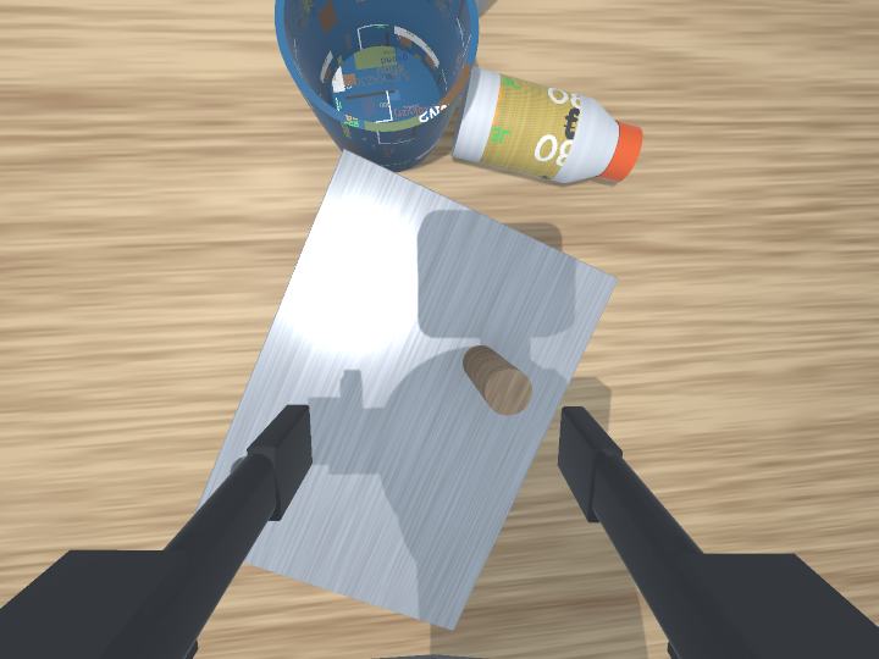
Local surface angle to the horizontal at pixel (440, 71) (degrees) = 86
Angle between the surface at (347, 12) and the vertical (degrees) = 3
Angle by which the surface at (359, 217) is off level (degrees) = 0
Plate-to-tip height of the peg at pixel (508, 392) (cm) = 5
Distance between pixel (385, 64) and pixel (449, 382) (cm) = 18
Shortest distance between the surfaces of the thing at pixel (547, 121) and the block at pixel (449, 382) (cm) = 3
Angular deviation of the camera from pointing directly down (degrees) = 9
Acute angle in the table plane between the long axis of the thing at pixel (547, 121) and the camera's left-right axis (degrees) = 11
